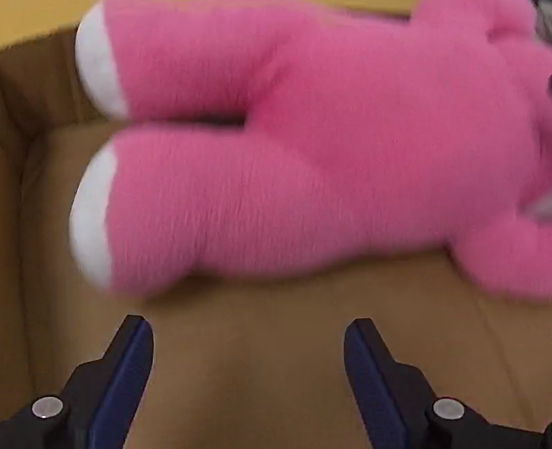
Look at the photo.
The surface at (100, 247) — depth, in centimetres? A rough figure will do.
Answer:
17 cm
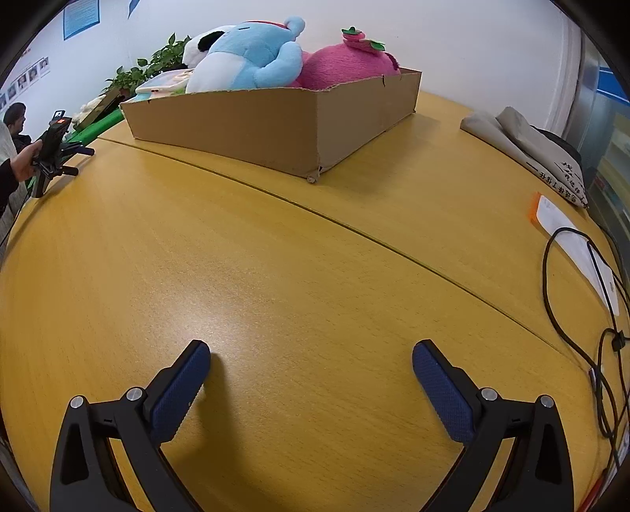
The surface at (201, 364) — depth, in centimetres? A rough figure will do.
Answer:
10 cm
